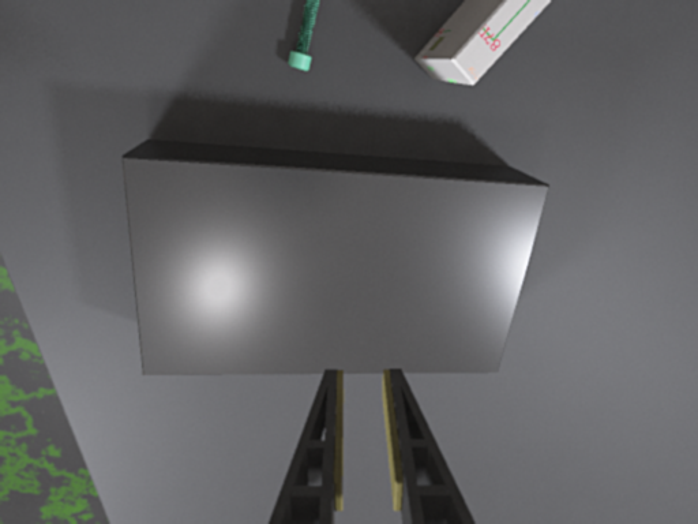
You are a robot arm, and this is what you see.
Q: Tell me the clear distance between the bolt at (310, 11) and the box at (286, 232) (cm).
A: 3.7 centimetres
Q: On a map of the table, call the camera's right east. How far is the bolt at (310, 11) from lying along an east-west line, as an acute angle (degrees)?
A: 74°
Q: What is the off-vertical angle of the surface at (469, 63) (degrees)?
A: 89°
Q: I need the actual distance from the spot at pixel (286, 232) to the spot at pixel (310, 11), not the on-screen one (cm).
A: 9.5 centimetres
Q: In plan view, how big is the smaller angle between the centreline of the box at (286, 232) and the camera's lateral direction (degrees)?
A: 6°
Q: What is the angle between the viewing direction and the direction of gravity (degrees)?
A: 25°
